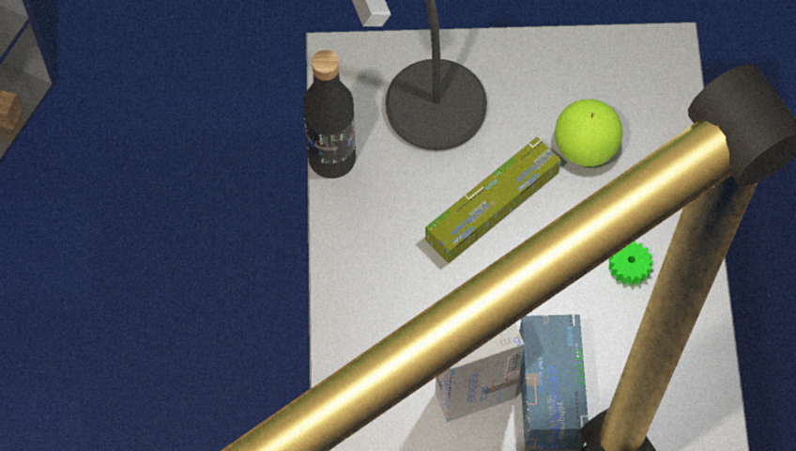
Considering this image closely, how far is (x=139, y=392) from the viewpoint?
9.212ft

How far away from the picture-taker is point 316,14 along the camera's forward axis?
3.120m

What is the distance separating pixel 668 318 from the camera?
1.520m

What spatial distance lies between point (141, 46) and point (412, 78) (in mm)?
1018

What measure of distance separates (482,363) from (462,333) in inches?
24.72

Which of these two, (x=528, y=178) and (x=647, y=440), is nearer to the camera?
(x=647, y=440)

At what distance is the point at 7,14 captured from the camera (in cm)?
285.0

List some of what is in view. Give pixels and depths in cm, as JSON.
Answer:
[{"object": "gear", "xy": [631, 264], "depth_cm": 208.6}]

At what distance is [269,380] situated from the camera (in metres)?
2.817

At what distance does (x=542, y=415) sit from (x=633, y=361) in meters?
0.326

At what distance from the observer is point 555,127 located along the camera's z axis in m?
2.190

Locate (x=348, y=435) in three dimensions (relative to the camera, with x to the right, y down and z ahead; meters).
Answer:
(-0.036, 0.155, 1.285)

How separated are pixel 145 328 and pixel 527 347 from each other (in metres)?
1.038

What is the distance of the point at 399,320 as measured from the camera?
81.71 inches

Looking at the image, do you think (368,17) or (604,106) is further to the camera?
(604,106)

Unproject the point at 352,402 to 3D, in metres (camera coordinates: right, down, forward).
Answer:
(-0.033, 0.129, 1.270)

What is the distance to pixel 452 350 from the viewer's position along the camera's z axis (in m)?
1.265

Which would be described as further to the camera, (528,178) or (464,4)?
(464,4)
